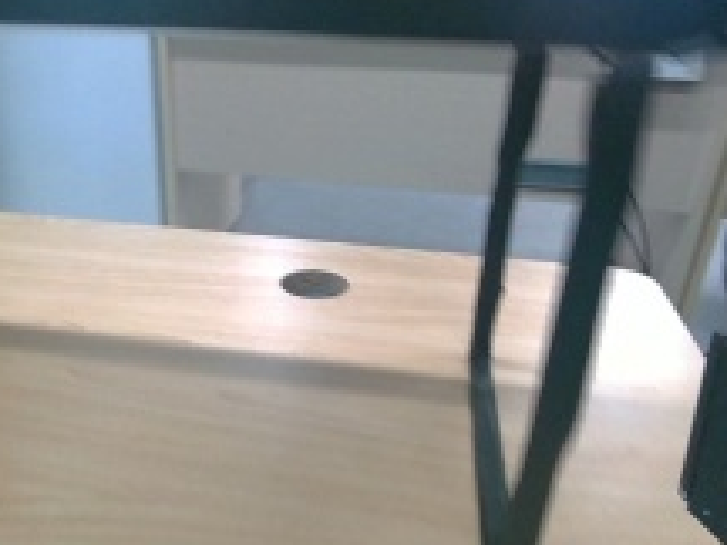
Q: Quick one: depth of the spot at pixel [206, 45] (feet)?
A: 5.3 feet.
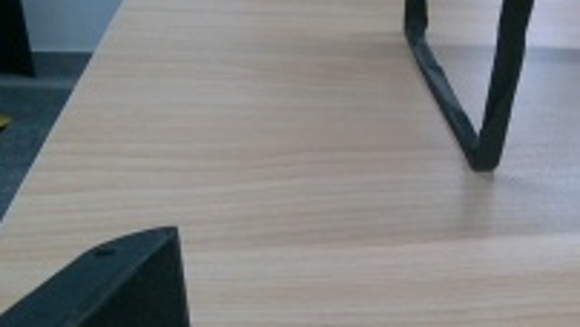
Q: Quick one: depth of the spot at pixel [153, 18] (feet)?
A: 1.5 feet.
